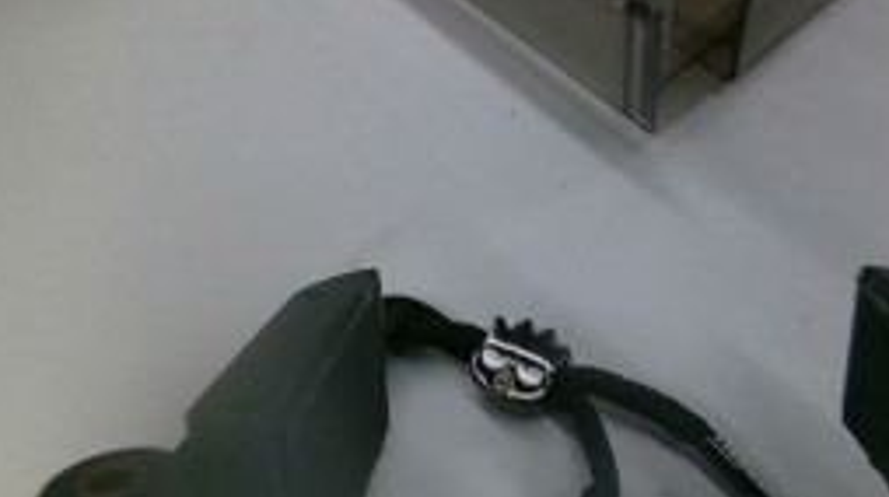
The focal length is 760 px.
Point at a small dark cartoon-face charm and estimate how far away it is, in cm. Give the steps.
Location: (519, 358)
Opposite edges: (488, 338), (550, 384)
Size in the image = sqrt((550 - 488)**2 + (384 - 338)**2) = 77 px
Physical size ~ 1.3 cm
Depth = focal length * physical size / size in the image = 760 * 1.3 / 77 = 12.8 cm
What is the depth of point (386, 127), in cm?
15.5
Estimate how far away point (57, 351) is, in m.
0.137
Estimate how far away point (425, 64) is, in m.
0.162
